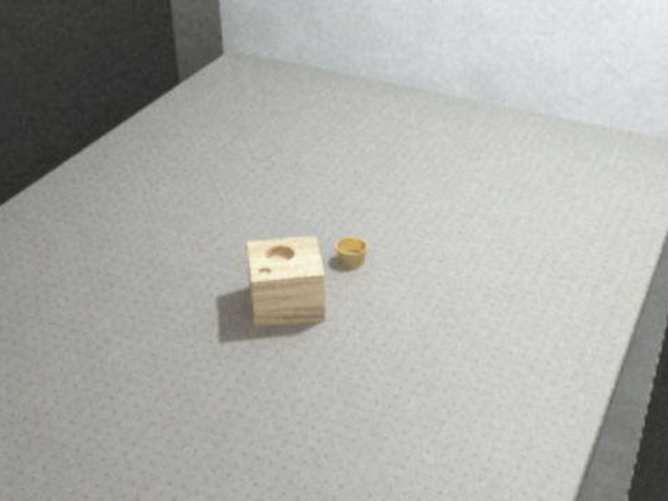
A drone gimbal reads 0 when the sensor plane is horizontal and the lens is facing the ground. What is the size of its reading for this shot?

About 56°.

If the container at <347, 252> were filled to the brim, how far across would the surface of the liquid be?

About 3cm.

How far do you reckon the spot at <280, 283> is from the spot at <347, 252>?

About 15cm.

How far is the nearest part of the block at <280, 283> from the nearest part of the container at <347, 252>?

About 4cm.

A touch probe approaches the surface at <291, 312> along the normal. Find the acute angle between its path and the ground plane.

About 0°.

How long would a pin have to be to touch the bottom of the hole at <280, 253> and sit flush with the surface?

About 1cm.

